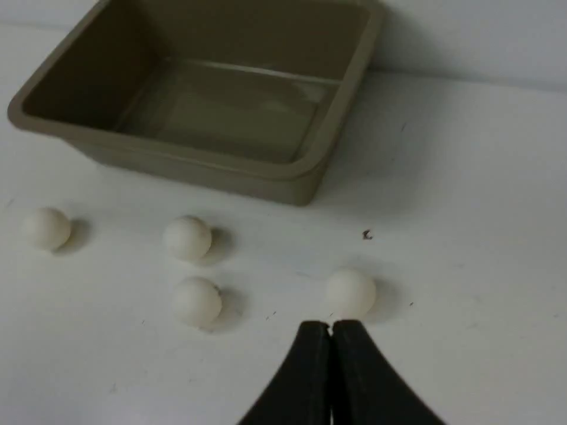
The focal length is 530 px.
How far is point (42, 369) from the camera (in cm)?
45.3
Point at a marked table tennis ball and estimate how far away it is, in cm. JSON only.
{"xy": [351, 288], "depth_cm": 42.7}
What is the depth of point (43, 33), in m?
0.770
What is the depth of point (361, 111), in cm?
59.2
